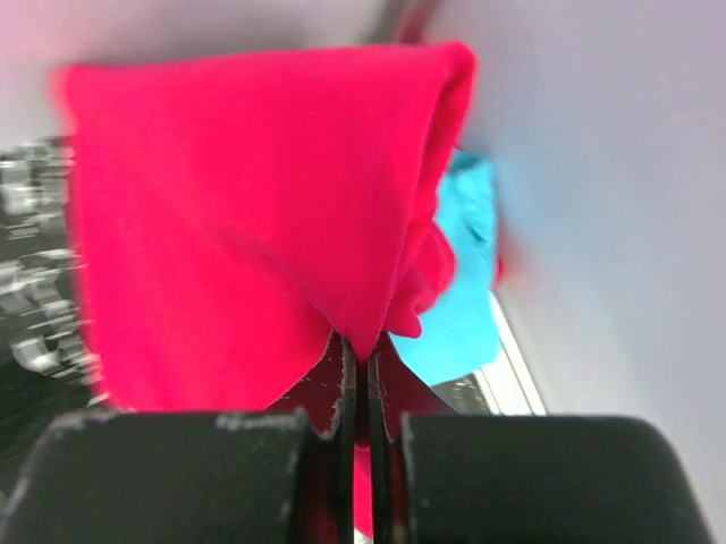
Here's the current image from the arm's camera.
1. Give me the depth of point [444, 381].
~32.1 centimeters.
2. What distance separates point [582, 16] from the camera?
~19.6 centimeters.
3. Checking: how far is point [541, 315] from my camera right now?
~33.1 centimeters.
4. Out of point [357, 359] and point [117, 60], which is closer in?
Point [357, 359].
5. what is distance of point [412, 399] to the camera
~8.5 centimeters.
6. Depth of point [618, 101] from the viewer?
~19.6 centimeters.
